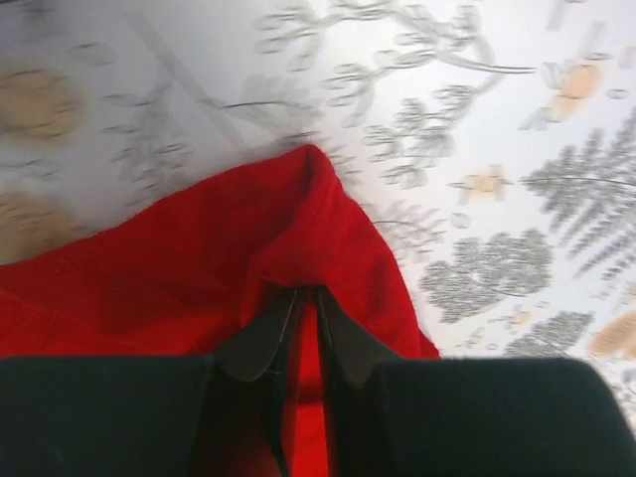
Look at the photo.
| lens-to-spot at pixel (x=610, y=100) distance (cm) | 14 |
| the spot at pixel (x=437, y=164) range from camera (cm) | 13 |
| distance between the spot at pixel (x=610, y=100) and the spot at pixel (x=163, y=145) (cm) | 15 |
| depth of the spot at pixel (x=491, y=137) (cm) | 13 |
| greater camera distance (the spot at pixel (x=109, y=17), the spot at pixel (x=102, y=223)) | spot at pixel (x=102, y=223) |
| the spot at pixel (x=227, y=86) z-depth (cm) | 10 |
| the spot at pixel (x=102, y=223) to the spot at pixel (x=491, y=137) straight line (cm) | 13 |
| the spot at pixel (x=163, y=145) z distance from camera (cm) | 11 |
